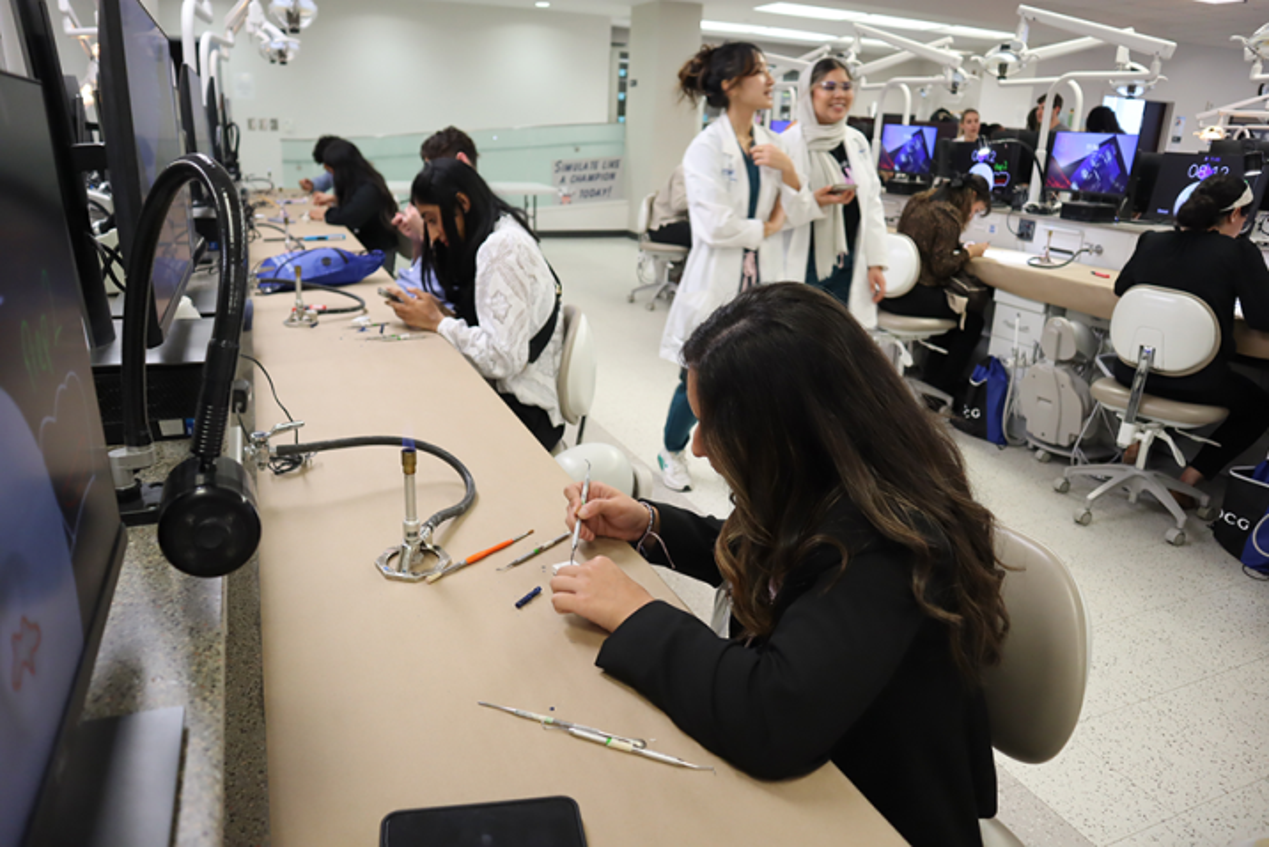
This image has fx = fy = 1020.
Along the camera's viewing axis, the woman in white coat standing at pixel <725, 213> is 3.64 m out.
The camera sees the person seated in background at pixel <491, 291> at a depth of 2.79 m.
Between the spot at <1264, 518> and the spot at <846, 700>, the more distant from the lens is the spot at <1264, 518>.
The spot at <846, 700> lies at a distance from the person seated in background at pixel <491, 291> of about 1.78 m.
